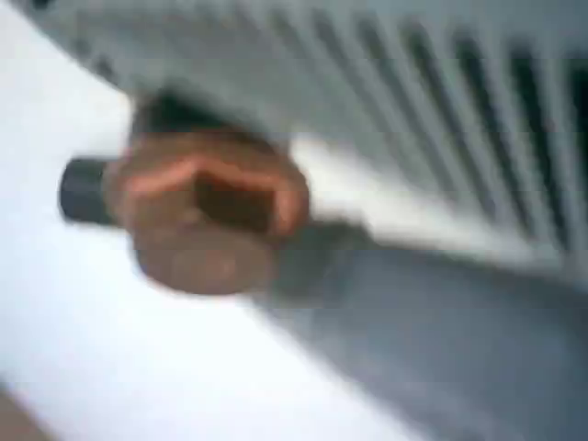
[INFO] the point at <16, 164> → the point at <162, 410> length (cm): 17.0
[INFO] the point at <16, 164> range from camera (cm): 24.2
[INFO] distant one of the point at <141, 301>, the point at <162, 410>: point at <141, 301>
[INFO] the point at <87, 370> distance to camera (cm): 17.9
[INFO] estimated depth of the point at <135, 330> (cm): 19.5
[INFO] depth at the point at <140, 380> (cm): 18.1
[INFO] the point at <237, 348> z-depth (cm): 20.0
